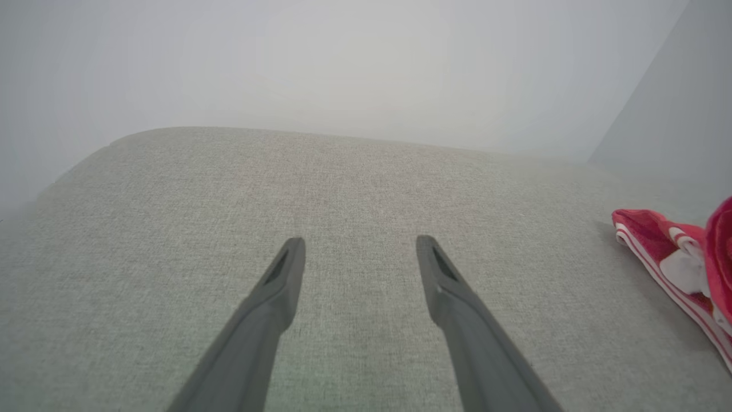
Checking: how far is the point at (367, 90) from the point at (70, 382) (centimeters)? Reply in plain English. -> From the point at (367, 90) to the point at (70, 382) it is 52.5 cm.
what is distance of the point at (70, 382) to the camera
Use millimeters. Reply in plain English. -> Measured from the camera, the point at (70, 382) is 123 mm away.
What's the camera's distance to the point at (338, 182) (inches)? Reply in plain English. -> The point at (338, 182) has a depth from the camera of 10.7 in.
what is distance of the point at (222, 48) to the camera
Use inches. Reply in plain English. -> The point at (222, 48) has a depth from the camera of 18.9 in.
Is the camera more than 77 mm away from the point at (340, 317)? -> yes
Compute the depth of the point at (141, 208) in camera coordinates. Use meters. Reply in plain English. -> From where the picture was taken, the point at (141, 208) is about 0.227 m away.
